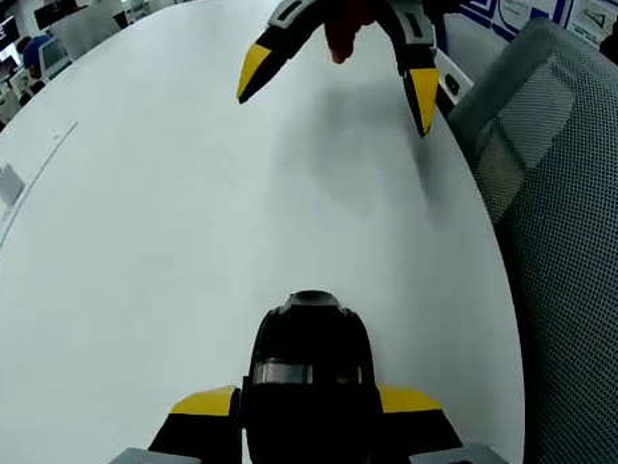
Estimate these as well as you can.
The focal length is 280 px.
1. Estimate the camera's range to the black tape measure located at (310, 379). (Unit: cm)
7.6
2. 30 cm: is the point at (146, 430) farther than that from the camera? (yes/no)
no
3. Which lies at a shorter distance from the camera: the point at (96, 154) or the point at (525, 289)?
point at (525, 289)
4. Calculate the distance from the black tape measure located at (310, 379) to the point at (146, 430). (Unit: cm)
14.5
